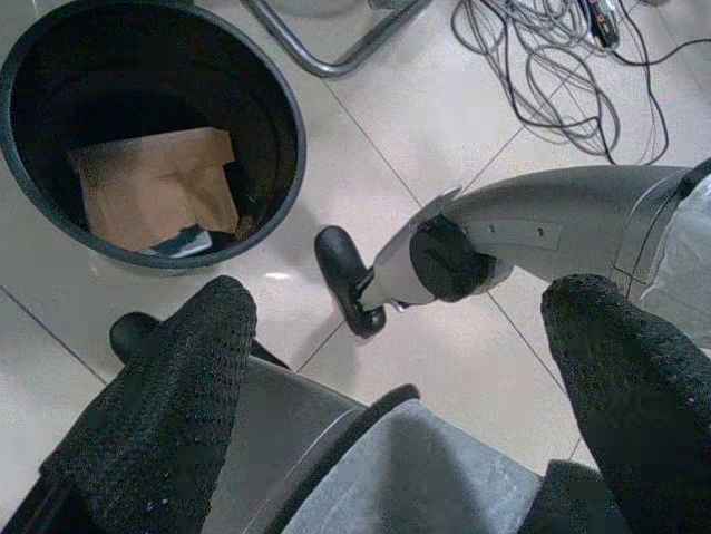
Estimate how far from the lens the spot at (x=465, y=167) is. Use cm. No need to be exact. around 88 cm
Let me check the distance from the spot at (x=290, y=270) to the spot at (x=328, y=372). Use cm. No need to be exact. around 17 cm
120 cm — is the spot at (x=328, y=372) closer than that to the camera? yep
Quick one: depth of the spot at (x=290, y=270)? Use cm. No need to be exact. around 70 cm
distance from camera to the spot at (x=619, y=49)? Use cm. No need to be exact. around 116 cm
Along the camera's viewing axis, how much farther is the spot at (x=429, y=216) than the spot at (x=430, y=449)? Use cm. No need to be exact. around 30 cm
